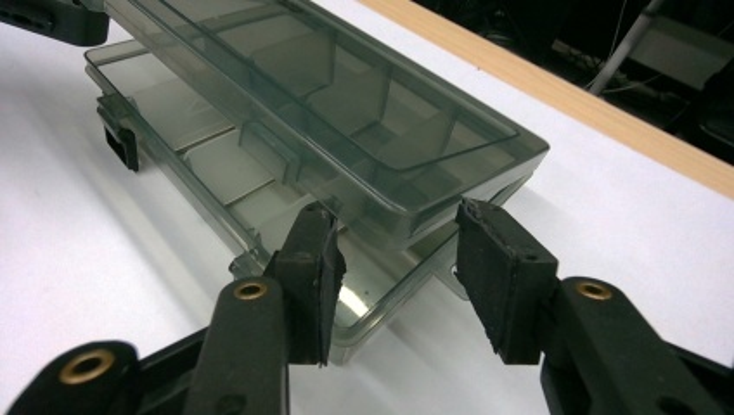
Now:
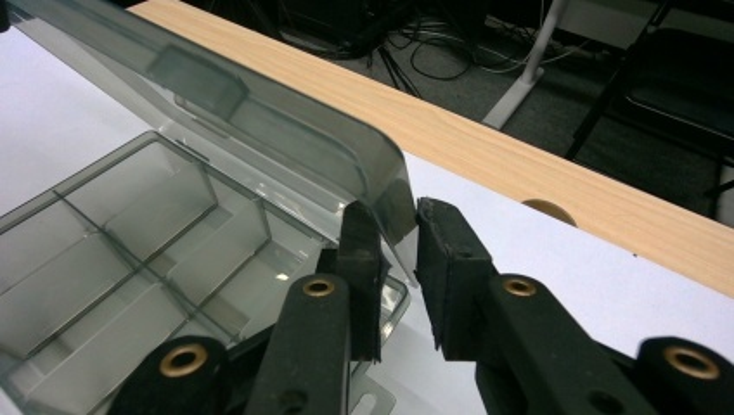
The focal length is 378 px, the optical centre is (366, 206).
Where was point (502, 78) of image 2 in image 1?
hidden
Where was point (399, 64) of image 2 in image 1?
hidden
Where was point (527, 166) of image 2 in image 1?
[620, 128]
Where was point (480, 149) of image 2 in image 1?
[573, 106]
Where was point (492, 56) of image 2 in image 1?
hidden
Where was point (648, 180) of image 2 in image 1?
hidden
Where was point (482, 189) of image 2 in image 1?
[582, 127]
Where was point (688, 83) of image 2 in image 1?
out of view
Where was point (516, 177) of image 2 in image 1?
[609, 134]
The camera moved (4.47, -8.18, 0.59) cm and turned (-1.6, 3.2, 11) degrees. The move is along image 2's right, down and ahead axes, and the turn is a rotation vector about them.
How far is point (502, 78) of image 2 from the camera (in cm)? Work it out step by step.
In image 1: hidden, so can't triangulate
Depth: about 155.5 cm
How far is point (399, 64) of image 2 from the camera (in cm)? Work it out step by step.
In image 1: hidden, so can't triangulate
Depth: about 158.7 cm
